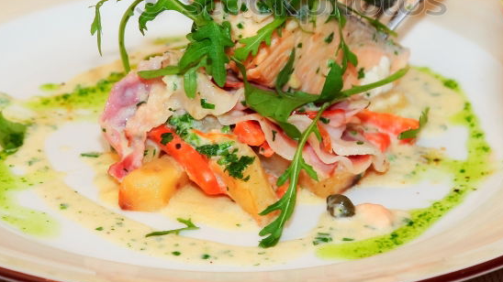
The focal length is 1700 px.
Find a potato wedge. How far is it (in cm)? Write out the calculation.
Location: (151, 185)
Edges: (119, 203), (182, 167)
Apparent size = sqrt((182 - 119)^2 + (203 - 167)^2) = 73 px
Real size: about 2.6 cm
Distance = focal length * real size / apparent size = 1700 * 2.6 / 73 = 60.5 cm
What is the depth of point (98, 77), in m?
0.694
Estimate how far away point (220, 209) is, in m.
0.606
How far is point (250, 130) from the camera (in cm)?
61.9
